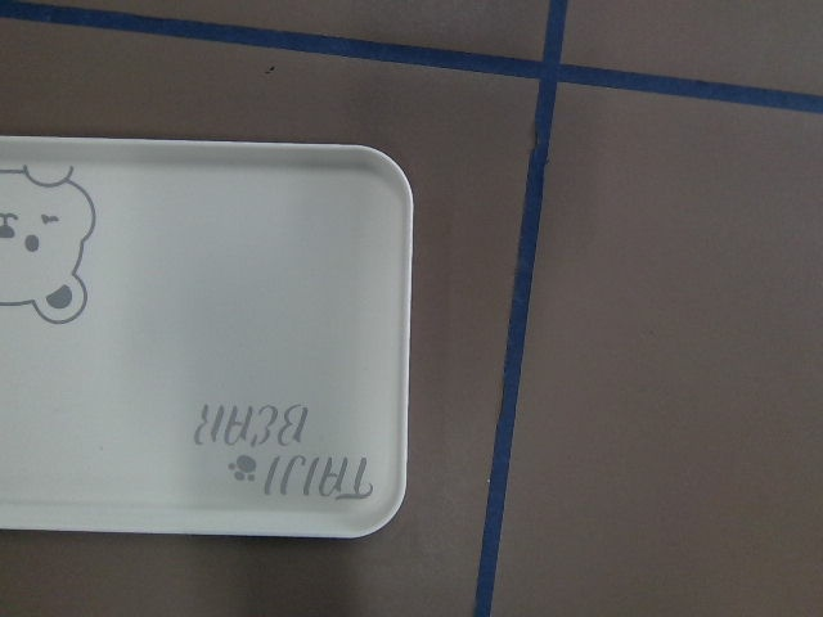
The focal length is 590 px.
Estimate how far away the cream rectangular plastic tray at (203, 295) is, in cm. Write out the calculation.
True span: about 22.6 cm
Edges: (197, 533), (207, 143)
Span in the image = sqrt((207 - 197)^2 + (533 - 143)^2) = 390 px
Distance = focal length * true span / span in the image = 590 * 22.6 / 390 = 34.2 cm
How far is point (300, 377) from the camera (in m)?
0.349
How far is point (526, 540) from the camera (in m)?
0.357
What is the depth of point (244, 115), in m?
0.342
